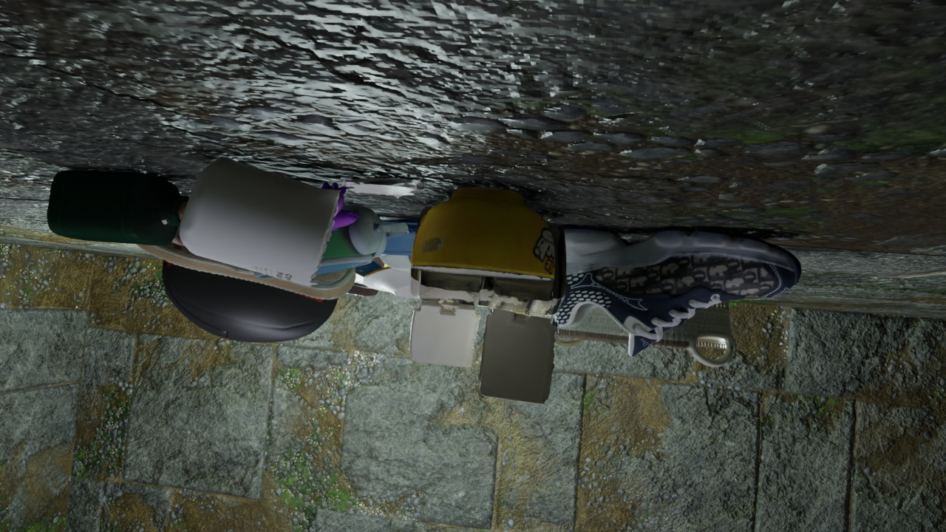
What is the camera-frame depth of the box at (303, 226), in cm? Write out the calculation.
Opposite edges: (209, 165), (407, 194)
Real span across the line of sight: about 15.2 cm
Span in pixels = sqrt((407 - 209)^2 + (194 - 165)^2) = 200 px
Focal length: about 680 px
Distance = focal length * real span / span in pixels = 680 * 15.2 / 200 = 51.7 cm
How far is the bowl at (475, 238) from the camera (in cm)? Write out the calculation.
Opposite edges: (414, 237), (556, 252)
Real span across the line of sight: about 11.6 cm
Span in pixels = sqrt((556 - 414)^2 + (252 - 237)^2) = 143 px
Distance = focal length * real span / span in pixels = 680 * 11.6 / 143 = 55.2 cm
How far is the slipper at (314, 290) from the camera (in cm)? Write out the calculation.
Opposite edges: (138, 246), (355, 278)
Real span across the line of sight: about 25.4 cm
Span in pixels = sqrt((355 - 138)^2 + (278 - 246)^2) = 219 px
Distance = focal length * real span / span in pixels = 680 * 25.4 / 219 = 78.9 cm
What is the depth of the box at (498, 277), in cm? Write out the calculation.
Opposite edges: (487, 188), (487, 396)
Real span across the line of sight: about 19.7 cm
Span in pixels = 396 - 188 = 208 px
Distance = focal length * real span / span in pixels = 680 * 19.7 / 208 = 64.4 cm
